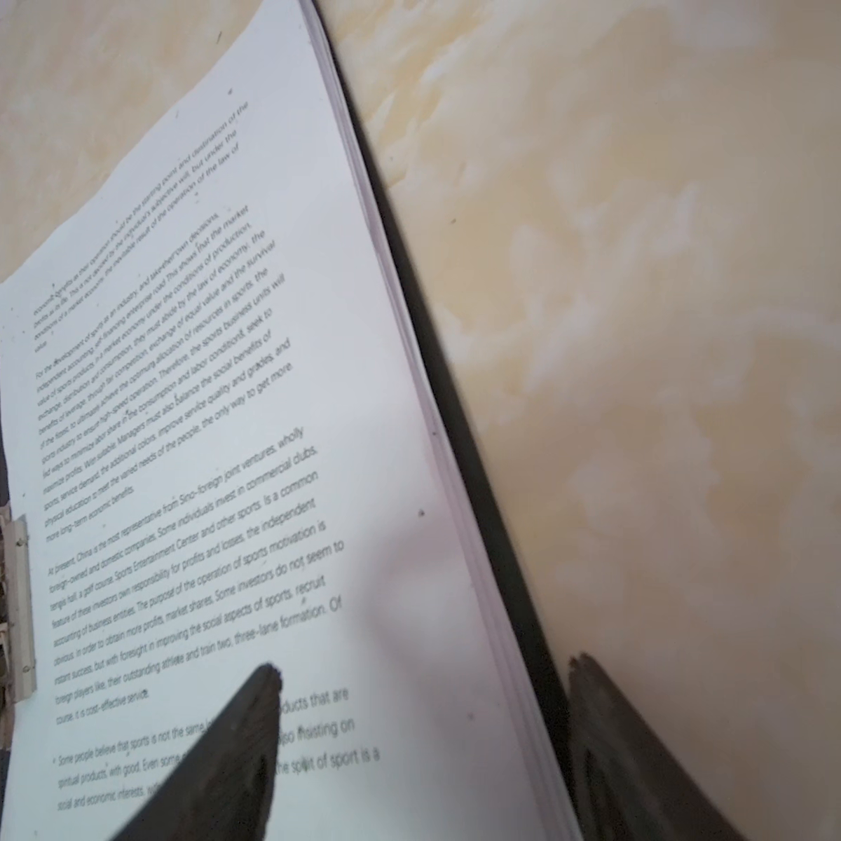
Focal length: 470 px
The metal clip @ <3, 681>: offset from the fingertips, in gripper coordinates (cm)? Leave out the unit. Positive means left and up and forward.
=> [16.9, -8.9, 6.8]
